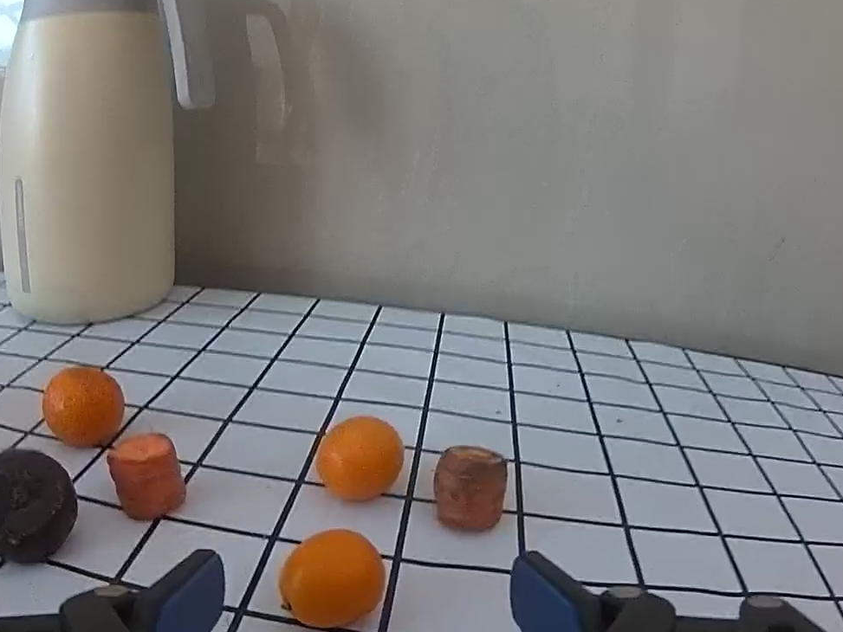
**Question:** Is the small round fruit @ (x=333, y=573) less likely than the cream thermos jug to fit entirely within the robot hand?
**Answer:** no

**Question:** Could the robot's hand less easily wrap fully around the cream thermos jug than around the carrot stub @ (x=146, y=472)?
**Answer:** yes

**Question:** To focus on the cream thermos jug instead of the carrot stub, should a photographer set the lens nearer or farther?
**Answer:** farther

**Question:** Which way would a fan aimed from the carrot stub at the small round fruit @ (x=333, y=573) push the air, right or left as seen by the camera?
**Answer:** right

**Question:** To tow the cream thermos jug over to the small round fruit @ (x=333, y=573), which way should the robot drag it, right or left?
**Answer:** right

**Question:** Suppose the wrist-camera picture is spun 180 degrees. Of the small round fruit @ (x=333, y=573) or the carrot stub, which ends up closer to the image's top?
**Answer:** the small round fruit

